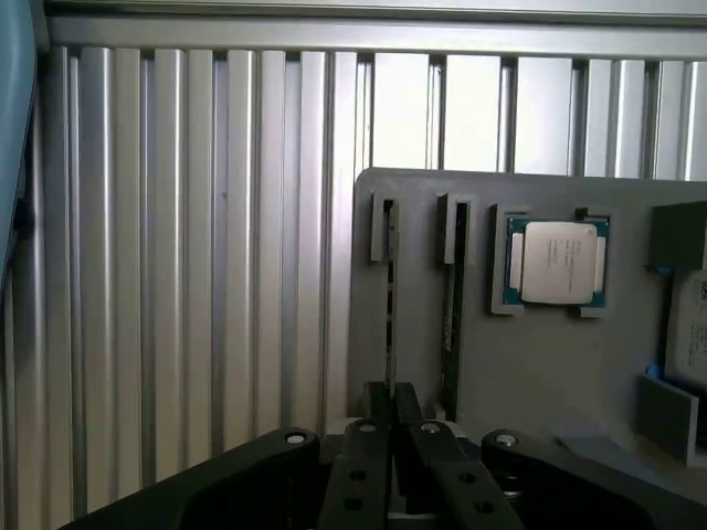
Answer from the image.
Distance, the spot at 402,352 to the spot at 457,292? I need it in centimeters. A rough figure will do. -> Best guess: 5 centimeters.
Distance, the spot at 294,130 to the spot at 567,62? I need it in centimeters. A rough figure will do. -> Best guess: 16 centimeters.
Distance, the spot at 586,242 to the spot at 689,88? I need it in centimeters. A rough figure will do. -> Best guess: 11 centimeters.
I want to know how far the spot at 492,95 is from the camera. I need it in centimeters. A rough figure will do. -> It's about 24 centimeters away.
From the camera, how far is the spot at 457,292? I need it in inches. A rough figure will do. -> About 8 inches.
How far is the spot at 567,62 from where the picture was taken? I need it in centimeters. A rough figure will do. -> Roughly 24 centimeters.
